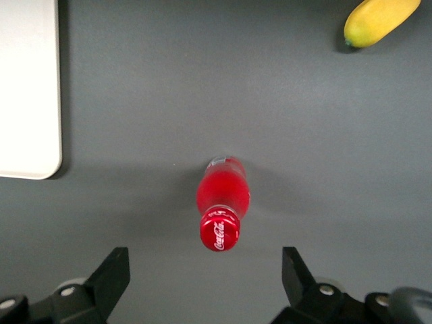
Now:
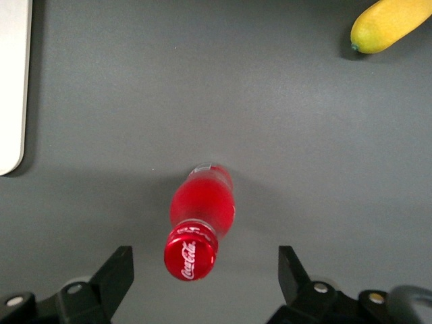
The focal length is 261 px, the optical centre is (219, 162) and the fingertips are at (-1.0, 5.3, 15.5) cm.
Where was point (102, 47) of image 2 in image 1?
[121, 59]
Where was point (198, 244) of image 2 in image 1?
[225, 223]
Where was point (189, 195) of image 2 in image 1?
[212, 185]
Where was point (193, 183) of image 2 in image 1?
[214, 176]
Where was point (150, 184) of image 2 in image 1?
[172, 177]
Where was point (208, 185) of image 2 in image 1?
[227, 176]
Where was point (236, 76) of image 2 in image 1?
[242, 76]
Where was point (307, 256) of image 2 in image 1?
[315, 232]
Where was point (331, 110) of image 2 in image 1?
[329, 100]
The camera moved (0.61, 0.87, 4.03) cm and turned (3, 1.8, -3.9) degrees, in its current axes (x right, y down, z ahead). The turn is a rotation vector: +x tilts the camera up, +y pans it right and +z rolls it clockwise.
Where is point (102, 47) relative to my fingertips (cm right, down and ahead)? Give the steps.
In image 1: (121, 59)
Lens distortion: small
Without the rotation = (121, 59) rotated by (-3, -1.8, 3.9) degrees = (120, 67)
Shift in y = 67 - 47 = 20 px
Pixels from centre = 67 - 162 = -95 px
Depth = (focal length * move down - pixels from centre * move ahead) / shift = (261 * 0.87 - (-95) * 4.03) / 20 = (227.07 - (-382.85)) / 20 = 609.92 / 20 = 30.5 cm
Right of the camera ~ -13.7 cm
Down from the camera ~ -13.6 cm
From the fingertips = (right, down, depth) - fingertips = (-13.7, -13.6, 30.5) - (-1.0, 5.3, 15.5) = (-12.7, -18.9, 15.0) cm
Between the fingers? no
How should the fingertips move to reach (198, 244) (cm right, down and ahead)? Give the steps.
In image 1: (225, 223)
Lens distortion: small
Without the rotation = (225, 223) rotated by (-3, -1.8, 3.9) degrees = (212, 238)
Shift in x = 212 - 198 = 14 px
Pixels from centre = 212 - 219 = -7 px
Depth = (focal length * move right - pixels from centre * move ahead) / shift = (261 * 0.61 - (-7) * 4.03) / 14 = (159.21 - (-28.21)) / 14 = 187.42 / 14 = 13.4 cm
Right of the camera = (x - centre x) * depth / focal length = (198 - 219) * 13.4 / 261 = -1.1 cm
Down from the camera = (y - centre y) * depth / focal length = (244 - 162) * 13.4 / 261 = 4.2 cm
From the fingertips = (right, down, depth) - fingertips = (-1.1, 4.2, 13.4) - (-1.0, 5.3, 15.5) = (-0.1, -1.1, -2.1) cm
Between the fingers? maybe
